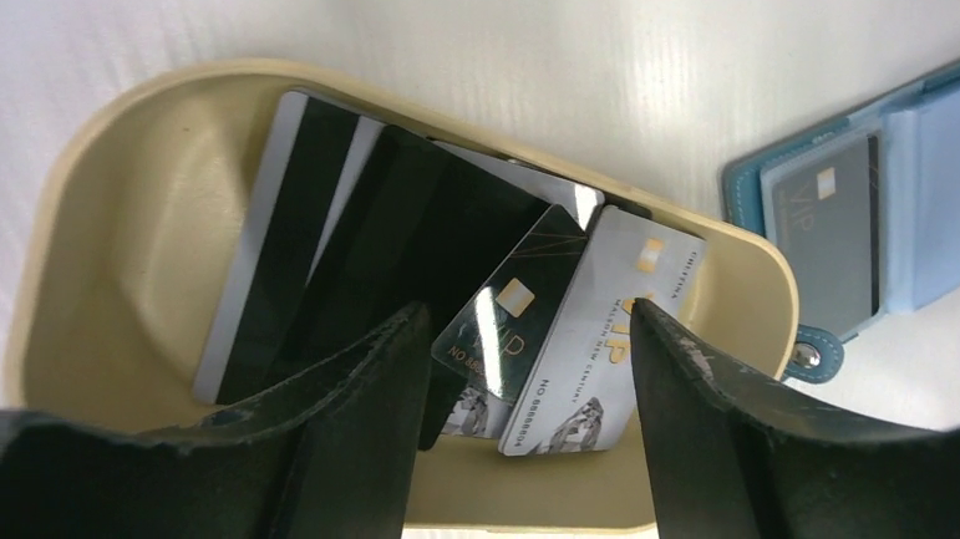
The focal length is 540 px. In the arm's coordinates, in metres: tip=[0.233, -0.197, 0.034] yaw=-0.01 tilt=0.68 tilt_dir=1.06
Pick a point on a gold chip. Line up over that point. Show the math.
Gold chip: pixel (516, 295)
Spot straight below the gripper: (516, 295)
Gap right in the picture ≈ 0.000 m
Gap up in the picture ≈ 0.000 m
Picture right, in the arm's axes = (cos(yaw), sin(yaw)) = (cos(-0.01), sin(-0.01)) = (1.000, -0.010)
Picture up, in the arm's axes = (-sin(yaw), cos(yaw)) = (0.010, 1.000)
Move = gap right · picture right + gap up · picture up = 0.000 · (1.000, -0.010) + 0.000 · (0.010, 1.000) = (0.000, 0.000) m
Goal = tip + move = (0.233, -0.197) + (0.000, 0.000) = (0.233, -0.197) m
Distance to move = √(0.000² + 0.000²) = 0.000 m
Already lined up (within 0.02 m)? 0.000 < 0.02, so yes
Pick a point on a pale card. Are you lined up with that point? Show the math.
Pale card: pixel (597, 339)
Spot straight below the gripper: (516, 295)
Gap right in the picture ≈ 0.028 m
Gap up in the picture ≈ -0.021 m
Picture right, in the arm's axes = (cos(yaw), sin(yaw)) = (cos(-0.01), sin(-0.01)) = (1.000, -0.010)
Picture up, in the arm's axes = (-sin(yaw), cos(yaw)) = (0.010, 1.000)
Move = gap right · picture right + gap up · picture up = 0.028 · (1.000, -0.010) + (-0.021) · (0.010, 1.000) = (0.028, -0.021) m
Goal = tip + move = (0.233, -0.197) + (0.028, -0.021) = (0.261, -0.218) m
Distance to move = √(0.028² + (-0.021)²) = 0.035 m
Lined up (within 0.02 m)? 0.035 ≥ 0.02, so no
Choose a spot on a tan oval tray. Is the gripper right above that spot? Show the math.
Tan oval tray: pixel (137, 189)
Spot straight below the gripper: (516, 295)
Gap right in the picture ≈ -0.089 m
Gap up in the picture ≈ 0.037 m
Picture right, in the arm's axes = (cos(yaw), sin(yaw)) = (cos(-0.01), sin(-0.01)) = (1.000, -0.010)
Picture up, in the arm's axes = (-sin(yaw), cos(yaw)) = (0.010, 1.000)
Move = gap right · picture right + gap up · picture up = -0.089 · (1.000, -0.010) + 0.037 · (0.010, 1.000) = (-0.089, 0.038) m
Goal = tip + move = (0.233, -0.197) + (-0.089, 0.038) = (0.144, -0.159) m
Distance to move = √((-0.089)² + 0.038²) = 0.097 m
Lined up (within 0.02 m)? 0.097 ≥ 0.02, so no
